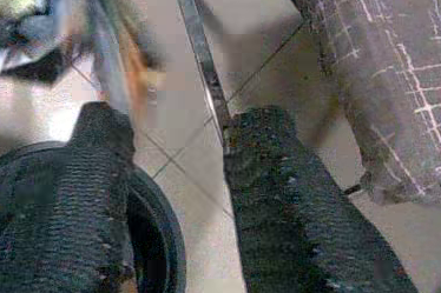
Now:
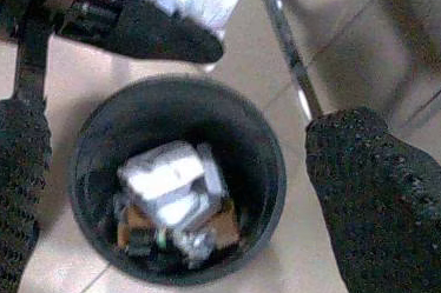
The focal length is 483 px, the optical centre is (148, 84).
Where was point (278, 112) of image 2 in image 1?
[197, 152]
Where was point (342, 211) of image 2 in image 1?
on the gripper
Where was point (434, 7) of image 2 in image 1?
[355, 96]
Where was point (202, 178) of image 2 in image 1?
hidden
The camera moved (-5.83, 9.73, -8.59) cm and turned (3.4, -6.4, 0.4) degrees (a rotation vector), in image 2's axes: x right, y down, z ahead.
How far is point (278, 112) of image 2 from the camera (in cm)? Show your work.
Same point in image 1: (197, 152)
Lens distortion: small
With the camera's turn undone = (197, 152) rotated by (-3.4, 6.4, -0.4) degrees = (254, 182)
Disparity in y = 182 - 112 = 70 px
Pixels from centre = 182 - 84 = 98 px
Depth = (focal length * move down - pixels from centre * move ahead) / disparity = (483 * 9.73 - 98 * (-8.59)) / 70 = (4699.59 - (-841.82)) / 70 = 5541.41 / 70 = 79.2 cm
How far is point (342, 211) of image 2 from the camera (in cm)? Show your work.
Same point in image 1: it moves with the camera, so can't triangulate
Depth ~ 9.0 cm
